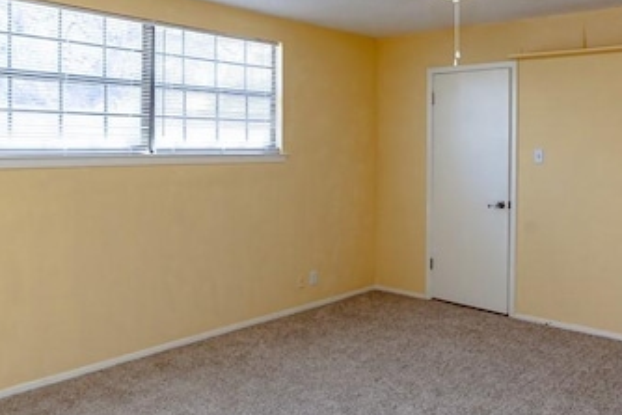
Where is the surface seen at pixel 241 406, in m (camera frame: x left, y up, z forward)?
(0.36, -1.06, 3.39)

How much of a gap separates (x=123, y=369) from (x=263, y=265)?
131cm

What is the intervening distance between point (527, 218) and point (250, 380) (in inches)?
99.5

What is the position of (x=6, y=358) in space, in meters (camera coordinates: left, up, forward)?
(1.68, -0.82, 3.66)

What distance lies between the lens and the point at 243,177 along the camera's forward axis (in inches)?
185

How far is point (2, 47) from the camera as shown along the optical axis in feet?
11.6

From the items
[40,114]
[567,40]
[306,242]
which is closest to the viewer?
[40,114]

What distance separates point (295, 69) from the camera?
16.4 ft

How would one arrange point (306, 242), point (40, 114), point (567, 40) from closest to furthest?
1. point (40, 114)
2. point (567, 40)
3. point (306, 242)

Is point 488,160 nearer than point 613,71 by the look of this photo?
No

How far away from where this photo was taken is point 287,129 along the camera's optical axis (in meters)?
4.99

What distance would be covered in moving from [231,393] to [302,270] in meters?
1.78

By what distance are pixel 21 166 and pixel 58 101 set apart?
0.45 metres

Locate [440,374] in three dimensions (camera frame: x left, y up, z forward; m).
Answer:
(-0.81, -1.02, 3.70)

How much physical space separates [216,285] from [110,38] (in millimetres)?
1901

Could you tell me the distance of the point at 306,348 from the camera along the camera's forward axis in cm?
426

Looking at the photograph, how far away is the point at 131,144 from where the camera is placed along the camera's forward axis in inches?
162

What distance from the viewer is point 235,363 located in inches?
159

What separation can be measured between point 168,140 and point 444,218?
2.51m

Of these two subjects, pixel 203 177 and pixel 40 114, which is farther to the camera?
pixel 203 177

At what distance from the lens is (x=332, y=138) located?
17.6ft

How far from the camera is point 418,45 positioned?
5.36 meters

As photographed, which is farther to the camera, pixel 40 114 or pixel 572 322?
pixel 572 322
